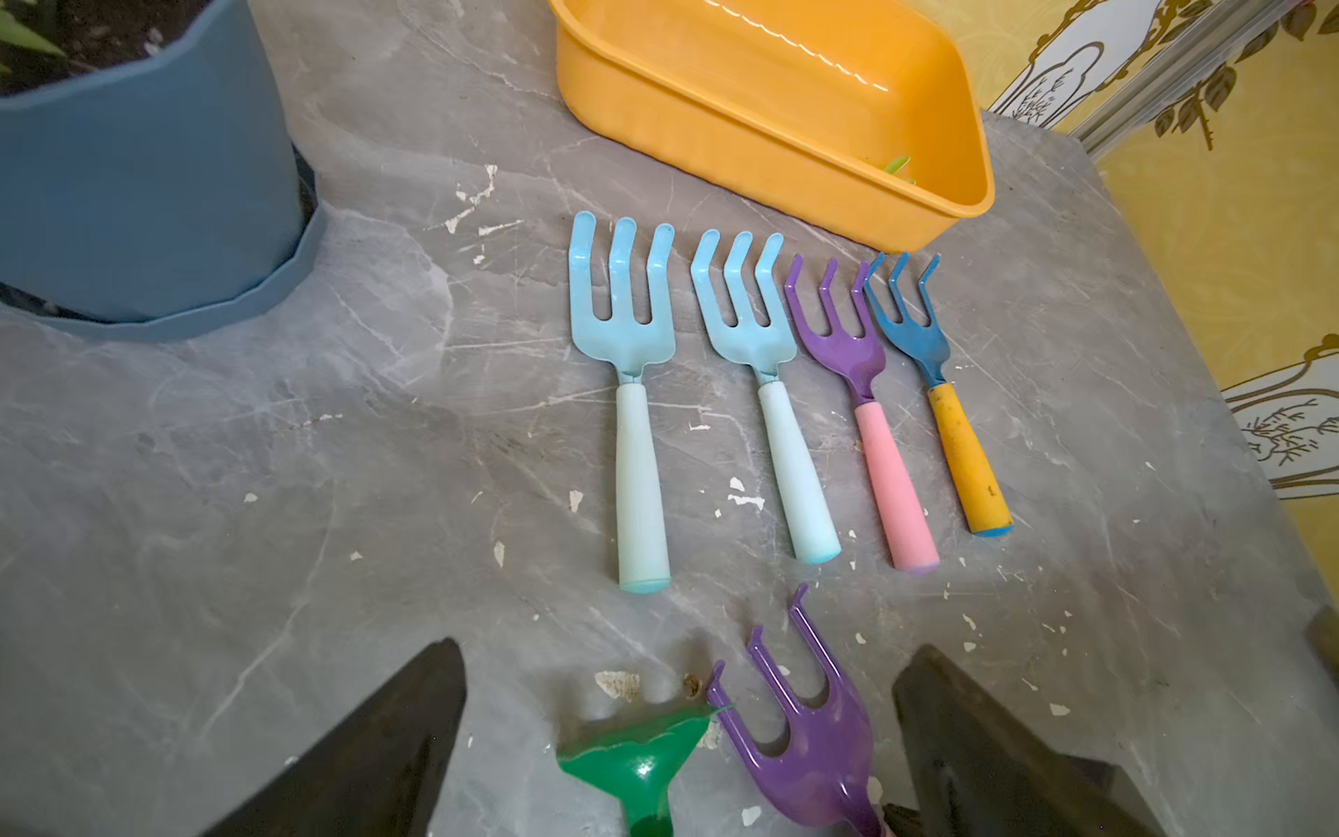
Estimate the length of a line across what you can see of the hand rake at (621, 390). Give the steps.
Physical span: about 20.2 cm
Edge pixels: (621, 219), (623, 588)
Span in pixels = sqrt((623 - 621)^2 + (588 - 219)^2) = 369 px
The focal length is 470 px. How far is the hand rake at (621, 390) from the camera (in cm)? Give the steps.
Distance = focal length * physical span / span in pixels = 470 * 20.2 / 369 = 25.7 cm
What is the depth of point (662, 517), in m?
0.240
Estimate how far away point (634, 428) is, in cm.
25.3
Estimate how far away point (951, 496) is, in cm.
33.0
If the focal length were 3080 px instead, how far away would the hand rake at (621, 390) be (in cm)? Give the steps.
Distance = focal length * physical span / span in pixels = 3080 * 20.2 / 369 = 168.6 cm
